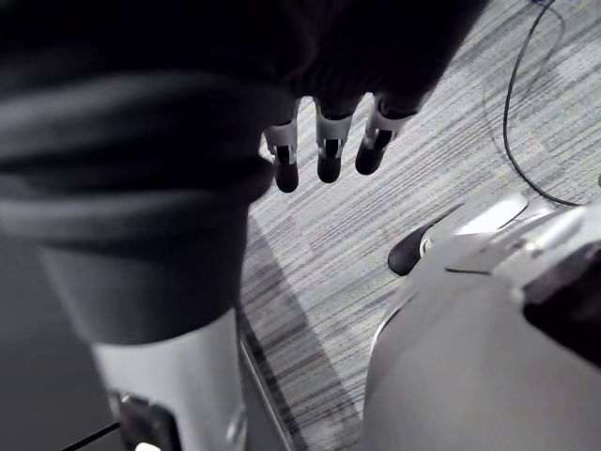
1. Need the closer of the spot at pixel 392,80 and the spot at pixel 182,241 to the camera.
The spot at pixel 182,241
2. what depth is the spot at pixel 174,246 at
About 55 millimetres
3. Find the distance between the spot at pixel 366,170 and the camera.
About 187 millimetres
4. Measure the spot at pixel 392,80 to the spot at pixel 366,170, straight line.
About 112 millimetres
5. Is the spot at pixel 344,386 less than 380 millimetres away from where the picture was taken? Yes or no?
No
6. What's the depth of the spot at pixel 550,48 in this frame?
About 516 millimetres
